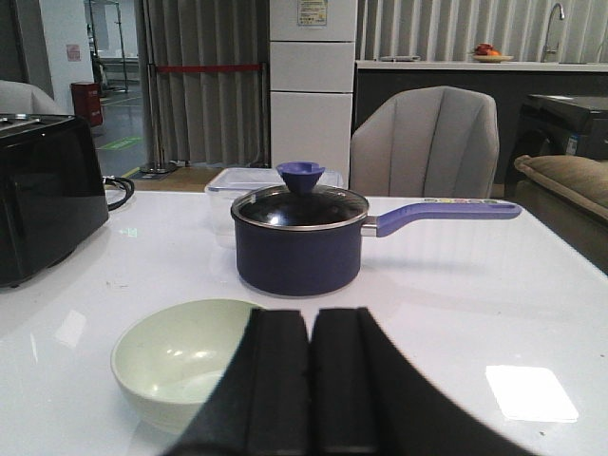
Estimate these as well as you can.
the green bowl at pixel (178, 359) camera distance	17.1 in
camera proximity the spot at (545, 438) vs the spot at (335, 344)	the spot at (335, 344)
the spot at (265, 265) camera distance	21.1 in
